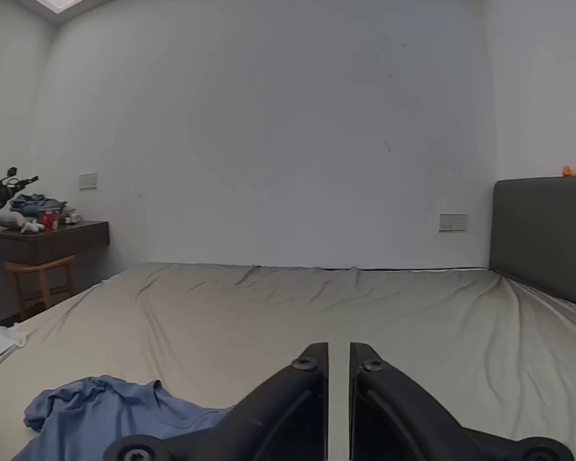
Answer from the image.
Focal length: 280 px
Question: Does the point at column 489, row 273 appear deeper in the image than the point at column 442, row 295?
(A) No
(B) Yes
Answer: (B) Yes

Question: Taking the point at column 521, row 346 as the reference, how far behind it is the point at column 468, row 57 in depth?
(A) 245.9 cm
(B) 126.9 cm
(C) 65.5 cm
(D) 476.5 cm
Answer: (C) 65.5 cm

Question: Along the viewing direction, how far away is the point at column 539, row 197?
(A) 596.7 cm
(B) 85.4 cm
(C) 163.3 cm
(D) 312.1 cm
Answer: (B) 85.4 cm

